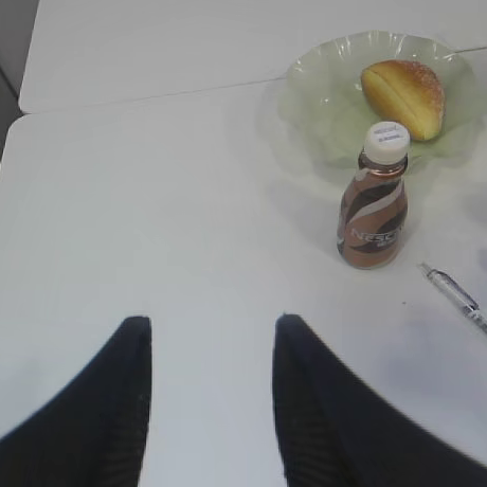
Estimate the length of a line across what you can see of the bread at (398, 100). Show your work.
Physical span ≈ 8.3 cm
Endpoints: (366, 100), (444, 100)
Apparent span = 444 − 366 = 78 px
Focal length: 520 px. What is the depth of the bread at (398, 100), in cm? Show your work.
Distance = focal length × physical span ÷ apparent span = 520 × 8.3 ÷ 78 = 55.3 cm
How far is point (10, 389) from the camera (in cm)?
49.9
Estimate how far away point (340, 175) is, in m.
0.580
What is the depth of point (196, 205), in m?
0.587
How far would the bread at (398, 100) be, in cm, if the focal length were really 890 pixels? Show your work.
Distance = focal length × physical span ÷ apparent span = 890 × 8.3 ÷ 78 = 94.7 cm
